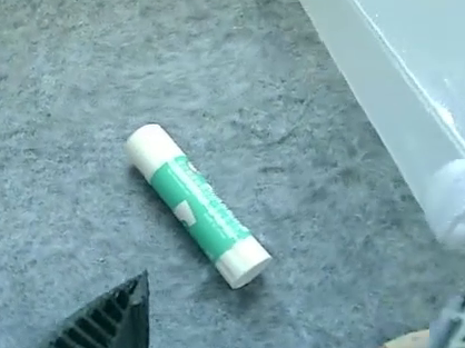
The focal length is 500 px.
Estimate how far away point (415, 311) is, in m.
0.20
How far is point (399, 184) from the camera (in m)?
0.22
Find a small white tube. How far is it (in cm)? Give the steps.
Pixel: (225, 240)
Edge pixels: (138, 130), (255, 277)
Apparent span = sqrt((255 - 138)^2 + (277 - 130)^2) = 188 px
Real span ≈ 8.0 cm
Distance from the camera = focal length * real span / apparent span = 500 * 8.0 / 188 = 21.3 cm
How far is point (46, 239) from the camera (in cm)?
22.2
